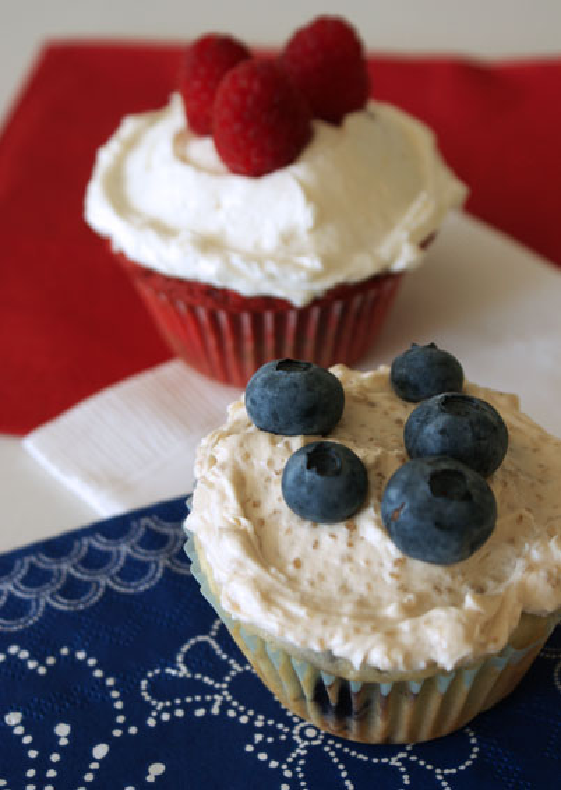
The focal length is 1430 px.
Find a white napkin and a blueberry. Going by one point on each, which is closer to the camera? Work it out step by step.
White napkin: pixel (133, 438), depth ~ 31.5 cm
Blueberry: pixel (438, 510), depth ~ 23.0 cm
Depths: 23.0 < 31.5
Closer: blueberry
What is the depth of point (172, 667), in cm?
27.0
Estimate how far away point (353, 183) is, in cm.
30.7
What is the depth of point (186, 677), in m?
0.27
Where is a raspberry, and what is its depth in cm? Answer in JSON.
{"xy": [260, 119], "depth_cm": 29.5}
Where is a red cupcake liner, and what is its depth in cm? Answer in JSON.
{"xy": [260, 323], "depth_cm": 31.6}
